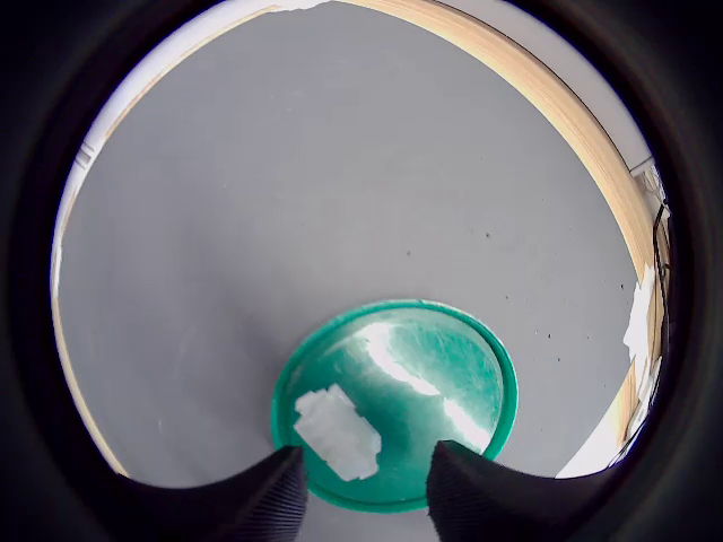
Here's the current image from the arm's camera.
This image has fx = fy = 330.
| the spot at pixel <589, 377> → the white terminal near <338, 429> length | 4.7 in. |
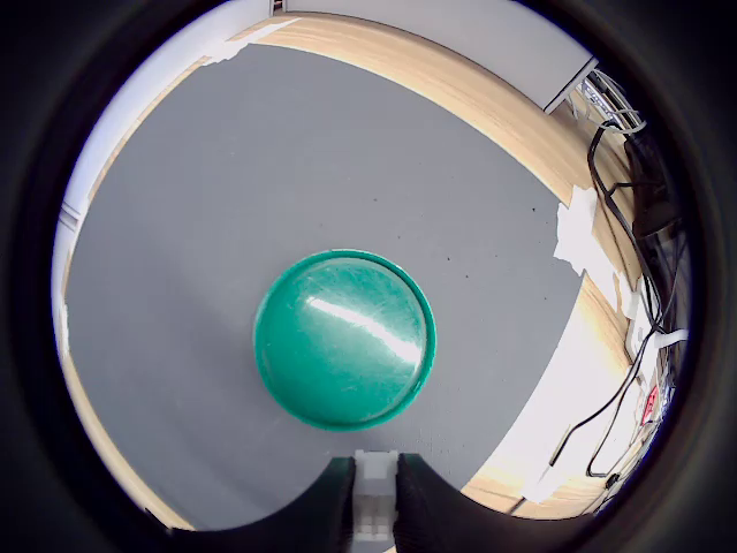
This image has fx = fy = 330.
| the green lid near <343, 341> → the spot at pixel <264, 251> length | 2.4 in. |
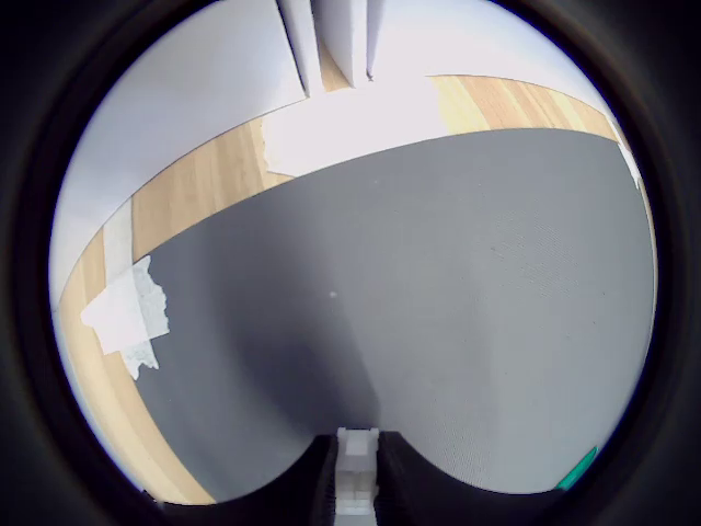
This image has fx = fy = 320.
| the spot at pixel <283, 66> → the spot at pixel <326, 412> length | 4.2 in. |
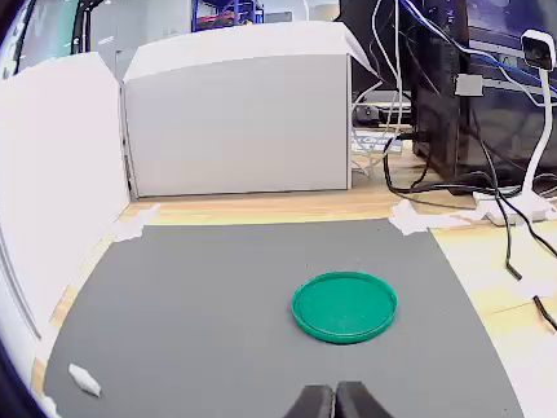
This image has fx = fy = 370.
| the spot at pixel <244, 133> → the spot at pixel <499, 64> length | 14.4 in. |
